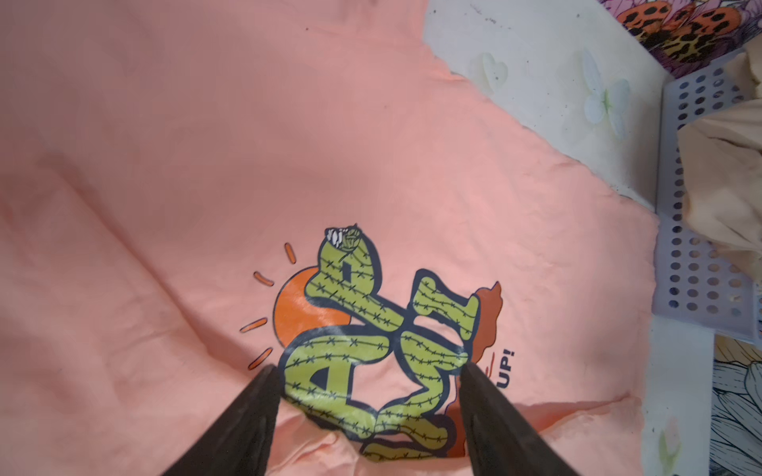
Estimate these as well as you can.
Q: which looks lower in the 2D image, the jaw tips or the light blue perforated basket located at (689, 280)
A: the jaw tips
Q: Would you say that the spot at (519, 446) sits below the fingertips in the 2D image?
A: yes
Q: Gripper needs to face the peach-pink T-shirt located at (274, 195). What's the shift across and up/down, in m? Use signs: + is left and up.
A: [0.060, 0.029]
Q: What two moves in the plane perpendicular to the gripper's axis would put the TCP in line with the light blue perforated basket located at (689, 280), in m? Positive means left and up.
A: [-0.384, -0.107]
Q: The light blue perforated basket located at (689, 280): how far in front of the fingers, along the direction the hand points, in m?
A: 0.194
